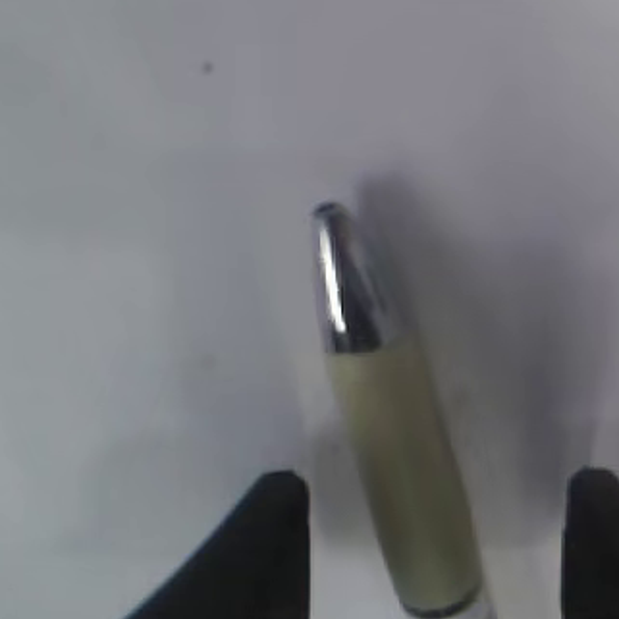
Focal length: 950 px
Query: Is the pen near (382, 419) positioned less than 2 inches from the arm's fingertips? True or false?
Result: true
